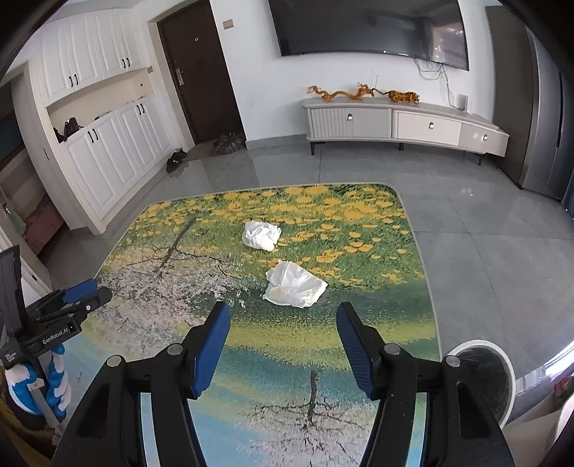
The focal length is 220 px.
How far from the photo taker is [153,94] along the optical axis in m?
1.772

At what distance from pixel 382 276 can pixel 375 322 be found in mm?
61

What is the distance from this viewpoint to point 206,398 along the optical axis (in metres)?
0.178

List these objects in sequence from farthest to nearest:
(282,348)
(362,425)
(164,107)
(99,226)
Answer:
(164,107), (99,226), (282,348), (362,425)

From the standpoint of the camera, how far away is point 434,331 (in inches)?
7.04

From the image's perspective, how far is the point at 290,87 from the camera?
141.4cm

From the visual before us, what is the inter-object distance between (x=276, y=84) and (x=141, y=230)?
5.369ft

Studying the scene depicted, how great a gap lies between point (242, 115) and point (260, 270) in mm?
1882

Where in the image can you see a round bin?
(481,377)

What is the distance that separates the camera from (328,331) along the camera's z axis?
0.211 meters

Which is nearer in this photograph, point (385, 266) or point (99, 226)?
point (385, 266)

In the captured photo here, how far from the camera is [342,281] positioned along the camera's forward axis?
250mm

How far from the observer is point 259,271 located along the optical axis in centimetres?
28.5

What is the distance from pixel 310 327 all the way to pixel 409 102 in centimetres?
179.5

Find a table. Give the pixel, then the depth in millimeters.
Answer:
(413,287), 221 millimeters

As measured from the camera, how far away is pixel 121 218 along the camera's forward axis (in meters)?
1.572

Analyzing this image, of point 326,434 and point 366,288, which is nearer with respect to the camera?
point 326,434

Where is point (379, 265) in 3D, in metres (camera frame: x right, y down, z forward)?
(0.118, 0.019, 0.253)

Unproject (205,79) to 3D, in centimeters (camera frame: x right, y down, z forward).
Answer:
(-89.2, -194.8, 185.4)
